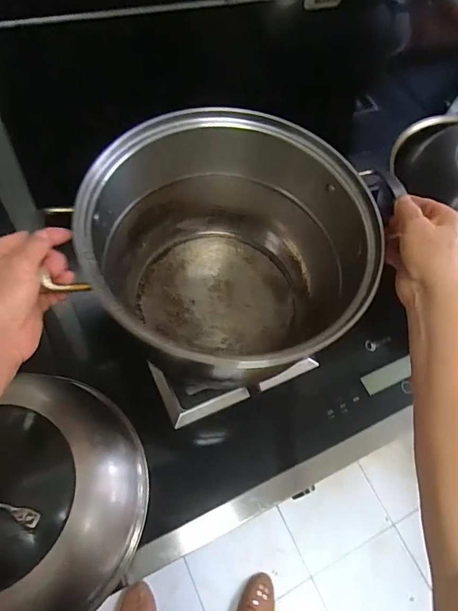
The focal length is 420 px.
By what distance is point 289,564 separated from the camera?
3.862 ft

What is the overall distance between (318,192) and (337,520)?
40.33 inches

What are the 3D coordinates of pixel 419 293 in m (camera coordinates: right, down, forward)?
(0.165, -0.010, 0.364)

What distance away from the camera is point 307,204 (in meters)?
0.524

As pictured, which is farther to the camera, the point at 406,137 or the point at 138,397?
the point at 138,397

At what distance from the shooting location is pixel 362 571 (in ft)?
3.731

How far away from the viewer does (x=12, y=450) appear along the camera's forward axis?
0.451 m

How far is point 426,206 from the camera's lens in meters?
0.416

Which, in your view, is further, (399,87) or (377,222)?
(399,87)

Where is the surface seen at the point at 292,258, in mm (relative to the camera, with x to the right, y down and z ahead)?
(89, -66, 589)

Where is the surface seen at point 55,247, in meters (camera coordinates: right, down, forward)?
(-0.153, -0.051, 0.369)

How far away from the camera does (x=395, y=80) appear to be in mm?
865

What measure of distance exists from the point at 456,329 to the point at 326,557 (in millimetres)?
1082

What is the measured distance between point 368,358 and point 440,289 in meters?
0.421

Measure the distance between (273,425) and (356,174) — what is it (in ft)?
1.638

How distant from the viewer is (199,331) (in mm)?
553

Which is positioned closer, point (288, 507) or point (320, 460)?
point (320, 460)

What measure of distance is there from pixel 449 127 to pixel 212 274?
1.524ft

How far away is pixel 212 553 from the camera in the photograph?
1.128 meters

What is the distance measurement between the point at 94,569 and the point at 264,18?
910mm

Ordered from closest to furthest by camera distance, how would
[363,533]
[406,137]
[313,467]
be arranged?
[313,467]
[406,137]
[363,533]

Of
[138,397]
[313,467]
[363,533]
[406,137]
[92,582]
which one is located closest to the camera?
[92,582]

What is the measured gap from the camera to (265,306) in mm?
578
